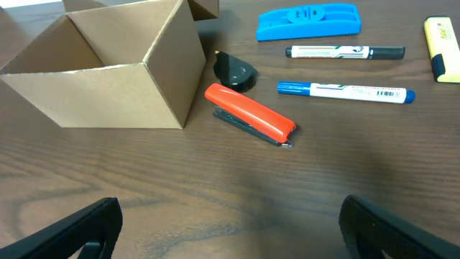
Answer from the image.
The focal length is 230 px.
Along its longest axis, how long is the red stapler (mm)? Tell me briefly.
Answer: About 101 mm, I think.
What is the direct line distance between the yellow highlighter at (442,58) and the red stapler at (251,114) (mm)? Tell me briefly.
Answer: approx 223 mm
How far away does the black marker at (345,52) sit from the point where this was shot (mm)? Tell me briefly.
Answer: Approximately 292 mm.
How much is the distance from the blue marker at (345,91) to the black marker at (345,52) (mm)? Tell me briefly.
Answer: Looks like 71 mm.
